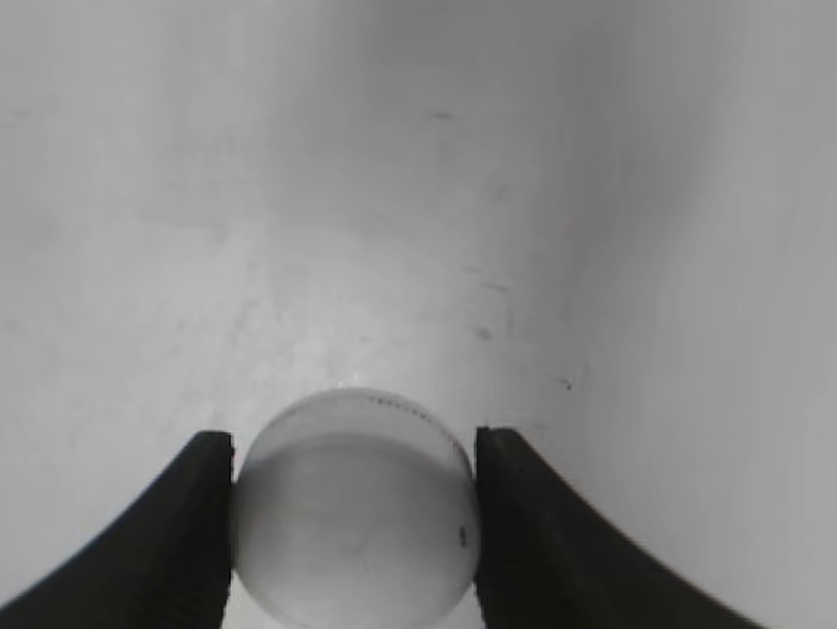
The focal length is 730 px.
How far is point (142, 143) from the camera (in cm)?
20.0
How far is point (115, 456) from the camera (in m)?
0.228
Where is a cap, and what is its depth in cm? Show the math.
Pixel: (353, 513)
Opposite edges: (233, 516), (477, 516)
Size in the image = 477 − 233 = 244 px
Physical size ≈ 3.7 cm
Distance = focal length × physical size ÷ size in the image = 730 × 3.7 ÷ 244 = 11.1 cm
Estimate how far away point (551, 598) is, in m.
0.081
